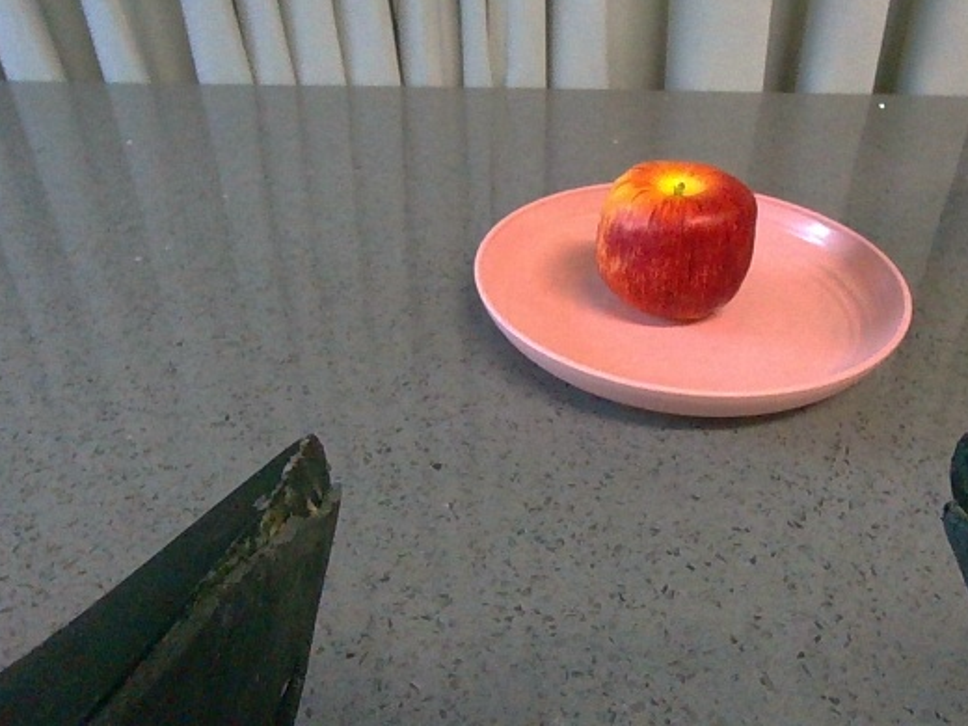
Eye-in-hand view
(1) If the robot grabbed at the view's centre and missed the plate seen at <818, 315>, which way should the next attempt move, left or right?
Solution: right
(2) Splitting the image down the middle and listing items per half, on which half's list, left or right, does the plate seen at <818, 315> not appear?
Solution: left
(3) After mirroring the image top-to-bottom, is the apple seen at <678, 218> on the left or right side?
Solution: right
